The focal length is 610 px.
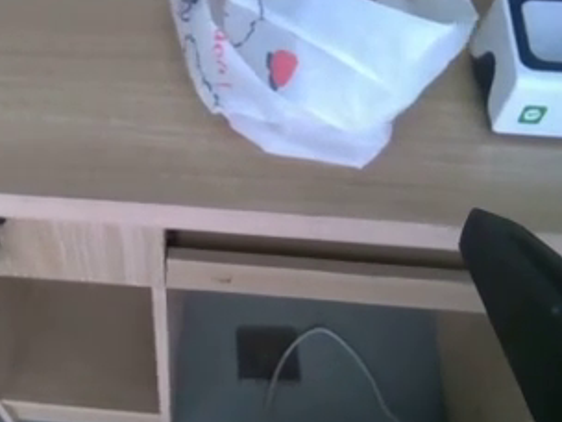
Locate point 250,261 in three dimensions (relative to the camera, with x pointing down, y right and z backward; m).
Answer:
(0.045, -0.028, -0.534)

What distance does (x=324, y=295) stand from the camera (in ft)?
1.87

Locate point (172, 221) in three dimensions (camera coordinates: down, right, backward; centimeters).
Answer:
(0.8, -8.0, -44.8)

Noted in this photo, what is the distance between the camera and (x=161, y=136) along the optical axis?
0.48 metres

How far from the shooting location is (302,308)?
1193 millimetres

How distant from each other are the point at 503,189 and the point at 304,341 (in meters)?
0.71

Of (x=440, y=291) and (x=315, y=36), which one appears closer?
(x=315, y=36)

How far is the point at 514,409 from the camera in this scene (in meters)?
0.89

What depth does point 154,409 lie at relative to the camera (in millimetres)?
914

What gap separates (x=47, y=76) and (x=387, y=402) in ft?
2.72

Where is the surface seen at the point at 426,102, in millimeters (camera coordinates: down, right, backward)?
(-87, 115, -547)

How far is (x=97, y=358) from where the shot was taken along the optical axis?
3.105ft

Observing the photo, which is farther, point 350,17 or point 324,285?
point 324,285

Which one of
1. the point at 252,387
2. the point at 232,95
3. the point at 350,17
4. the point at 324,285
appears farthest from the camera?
the point at 252,387

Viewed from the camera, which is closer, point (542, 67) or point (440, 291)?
point (542, 67)

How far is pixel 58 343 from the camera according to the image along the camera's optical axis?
95.0 centimetres

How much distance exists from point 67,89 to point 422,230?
0.30m

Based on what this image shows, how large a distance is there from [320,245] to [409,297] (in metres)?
0.10

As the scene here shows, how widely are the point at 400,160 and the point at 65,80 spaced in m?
0.28

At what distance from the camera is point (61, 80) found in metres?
0.50

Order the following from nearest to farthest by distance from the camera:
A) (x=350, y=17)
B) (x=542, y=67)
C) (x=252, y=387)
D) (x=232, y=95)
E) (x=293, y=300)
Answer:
1. (x=350, y=17)
2. (x=232, y=95)
3. (x=542, y=67)
4. (x=252, y=387)
5. (x=293, y=300)

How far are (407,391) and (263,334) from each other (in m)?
0.27

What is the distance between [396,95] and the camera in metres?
0.42
